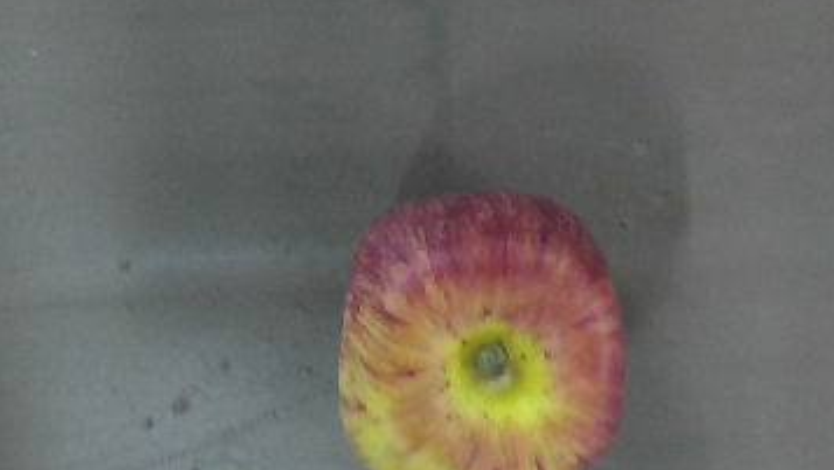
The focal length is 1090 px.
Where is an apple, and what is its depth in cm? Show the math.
Pixel: (484, 347)
Edges: (342, 348), (622, 348)
Size in the image = 622 - 342 = 280 px
Actual size: about 5.9 cm
Depth = focal length * actual size / size in the image = 1090 * 5.9 / 280 = 23.0 cm
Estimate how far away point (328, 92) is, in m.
0.282
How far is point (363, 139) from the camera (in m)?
0.282
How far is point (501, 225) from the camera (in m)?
0.227
